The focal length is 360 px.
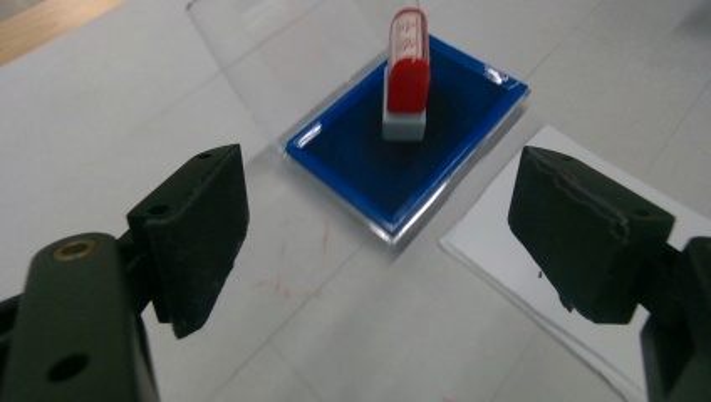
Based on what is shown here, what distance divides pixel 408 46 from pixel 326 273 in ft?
0.39

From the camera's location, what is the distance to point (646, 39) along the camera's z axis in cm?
26.6

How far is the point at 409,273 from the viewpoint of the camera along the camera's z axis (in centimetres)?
18.7

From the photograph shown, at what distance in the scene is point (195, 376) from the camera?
169 mm

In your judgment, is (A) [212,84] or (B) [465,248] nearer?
(B) [465,248]

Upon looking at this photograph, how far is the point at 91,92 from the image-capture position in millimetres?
257

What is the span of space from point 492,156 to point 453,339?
0.11m

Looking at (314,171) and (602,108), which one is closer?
(314,171)

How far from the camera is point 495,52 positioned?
262mm

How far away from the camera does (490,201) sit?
0.20 meters

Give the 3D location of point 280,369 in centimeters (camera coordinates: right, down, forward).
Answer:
(-3.4, 7.9, 16.9)

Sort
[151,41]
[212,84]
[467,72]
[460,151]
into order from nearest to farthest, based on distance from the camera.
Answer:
[460,151], [467,72], [212,84], [151,41]

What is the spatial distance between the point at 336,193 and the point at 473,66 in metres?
0.13

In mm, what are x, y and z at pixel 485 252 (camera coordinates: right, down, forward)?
(69, 27, 190)

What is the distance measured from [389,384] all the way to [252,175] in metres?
0.14

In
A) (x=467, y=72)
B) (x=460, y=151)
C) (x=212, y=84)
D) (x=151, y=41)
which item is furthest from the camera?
(x=151, y=41)

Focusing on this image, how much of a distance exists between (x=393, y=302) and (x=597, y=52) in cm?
23.6

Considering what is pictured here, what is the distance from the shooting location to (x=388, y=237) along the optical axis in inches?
7.23

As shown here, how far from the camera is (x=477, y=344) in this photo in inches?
6.69

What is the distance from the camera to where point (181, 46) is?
27.9cm

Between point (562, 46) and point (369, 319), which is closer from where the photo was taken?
point (369, 319)

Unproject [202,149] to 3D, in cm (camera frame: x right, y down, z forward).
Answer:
(-9.6, -3.2, 23.0)

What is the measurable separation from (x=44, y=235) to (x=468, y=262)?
0.24 m
